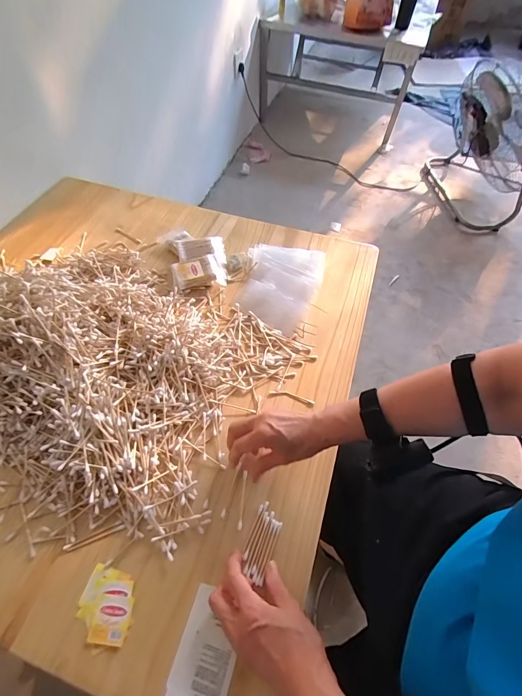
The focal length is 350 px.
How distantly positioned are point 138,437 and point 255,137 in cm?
177.6

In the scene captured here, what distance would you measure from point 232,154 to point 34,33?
877mm

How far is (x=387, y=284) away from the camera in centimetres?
129.2

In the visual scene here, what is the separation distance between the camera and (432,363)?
3.670 ft

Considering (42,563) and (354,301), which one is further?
(354,301)

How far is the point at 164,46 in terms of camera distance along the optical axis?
1358 mm

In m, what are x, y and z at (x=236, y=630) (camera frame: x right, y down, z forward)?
(-0.024, 0.279, 0.345)

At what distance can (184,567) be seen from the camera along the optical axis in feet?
1.370

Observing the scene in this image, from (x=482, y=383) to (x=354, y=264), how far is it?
0.407 meters

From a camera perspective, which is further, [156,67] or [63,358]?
[156,67]

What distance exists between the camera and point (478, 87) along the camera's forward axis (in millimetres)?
1183

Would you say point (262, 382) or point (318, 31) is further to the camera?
point (318, 31)

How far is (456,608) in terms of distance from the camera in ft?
1.023

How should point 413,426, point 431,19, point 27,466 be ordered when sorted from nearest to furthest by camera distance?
point 413,426 < point 27,466 < point 431,19

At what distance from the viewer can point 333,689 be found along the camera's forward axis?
0.954ft

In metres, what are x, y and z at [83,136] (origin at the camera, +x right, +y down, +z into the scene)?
(-0.811, -0.965, 1.592)

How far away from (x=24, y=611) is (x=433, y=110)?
8.313 ft

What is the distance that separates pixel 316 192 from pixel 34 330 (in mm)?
1423

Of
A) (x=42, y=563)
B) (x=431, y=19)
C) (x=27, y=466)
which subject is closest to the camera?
(x=42, y=563)

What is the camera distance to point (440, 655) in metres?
0.295

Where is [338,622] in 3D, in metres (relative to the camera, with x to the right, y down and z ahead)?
(0.170, 0.605, 0.771)

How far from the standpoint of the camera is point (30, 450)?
0.465 m

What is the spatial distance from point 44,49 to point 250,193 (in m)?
0.952
